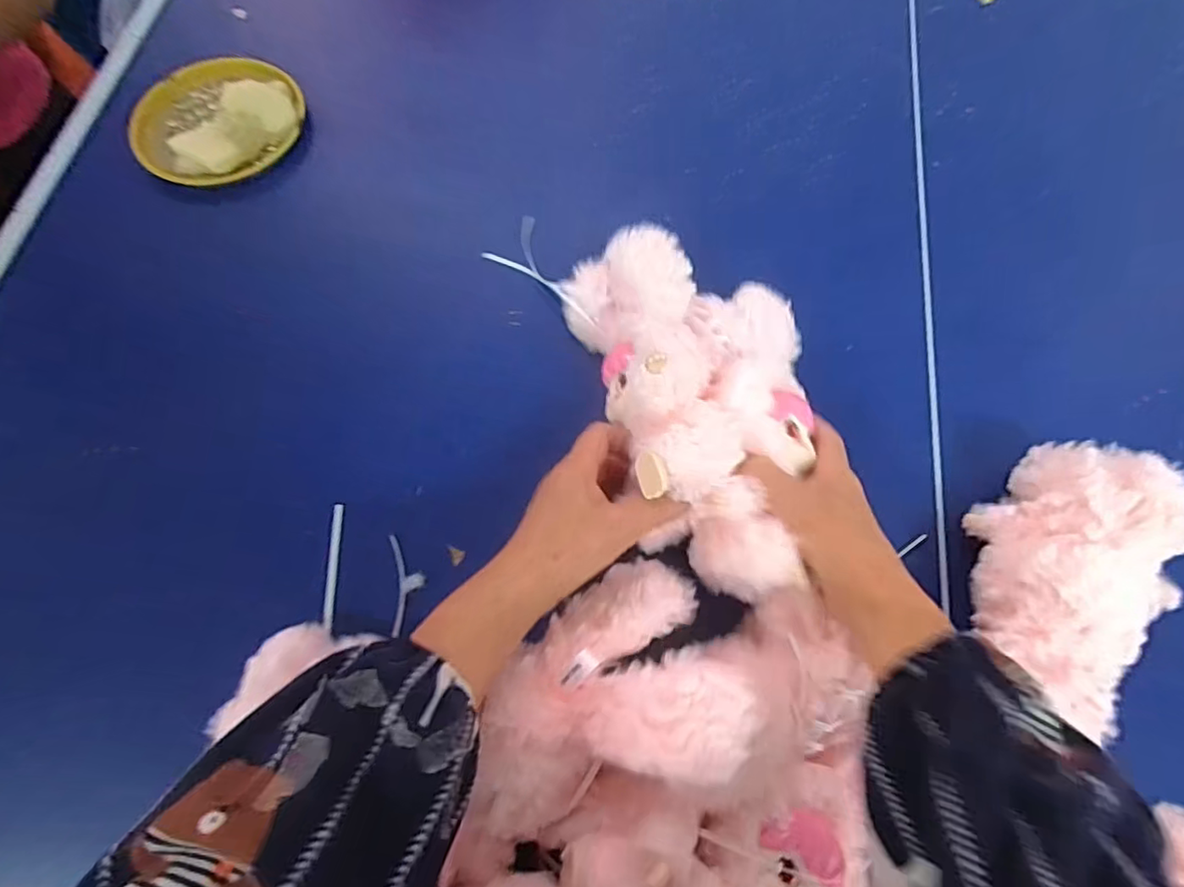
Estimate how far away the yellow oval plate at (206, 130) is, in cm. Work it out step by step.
Endpoints: (128, 122), (305, 122)
Physical size: about 16.0 cm
Size in the image = 305 - 128 = 177 px
Focal length: about 580 px
Distance from the camera = focal length * physical size / size in the image = 580 * 16.0 / 177 = 52.4 cm
